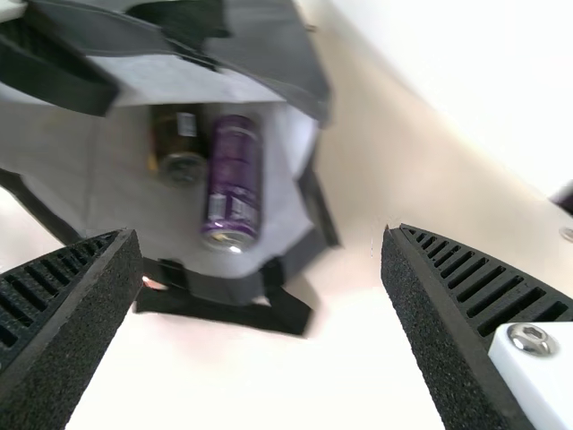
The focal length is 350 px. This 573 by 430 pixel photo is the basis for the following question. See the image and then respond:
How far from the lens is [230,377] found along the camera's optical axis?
336mm

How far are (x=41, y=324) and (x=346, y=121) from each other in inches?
16.71

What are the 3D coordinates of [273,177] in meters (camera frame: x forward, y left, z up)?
(0.407, 0.016, 0.042)

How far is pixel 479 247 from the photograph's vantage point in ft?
1.182

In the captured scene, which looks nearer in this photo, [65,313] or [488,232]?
[65,313]

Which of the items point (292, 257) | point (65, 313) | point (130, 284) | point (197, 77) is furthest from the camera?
point (292, 257)

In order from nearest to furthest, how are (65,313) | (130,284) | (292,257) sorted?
(65,313)
(130,284)
(292,257)

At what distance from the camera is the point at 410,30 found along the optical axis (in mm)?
398

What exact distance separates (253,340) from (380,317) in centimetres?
12.6

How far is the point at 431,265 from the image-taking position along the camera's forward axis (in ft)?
0.298

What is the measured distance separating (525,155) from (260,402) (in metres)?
0.365

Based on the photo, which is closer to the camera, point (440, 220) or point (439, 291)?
point (439, 291)

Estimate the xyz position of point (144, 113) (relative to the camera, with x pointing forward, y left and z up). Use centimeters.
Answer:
(41.7, 17.0, 12.0)

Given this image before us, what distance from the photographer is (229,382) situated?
33.4 cm

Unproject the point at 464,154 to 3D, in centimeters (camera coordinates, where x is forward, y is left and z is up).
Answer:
(40.9, -20.7, 7.0)

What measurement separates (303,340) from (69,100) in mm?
275

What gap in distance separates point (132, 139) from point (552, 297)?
1.371 feet

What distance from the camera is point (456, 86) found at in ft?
1.278

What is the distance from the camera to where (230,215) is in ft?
1.141

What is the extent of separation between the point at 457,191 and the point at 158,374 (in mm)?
369

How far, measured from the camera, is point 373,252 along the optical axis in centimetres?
37.2

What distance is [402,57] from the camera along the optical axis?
433 millimetres

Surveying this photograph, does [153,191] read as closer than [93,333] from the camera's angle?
No
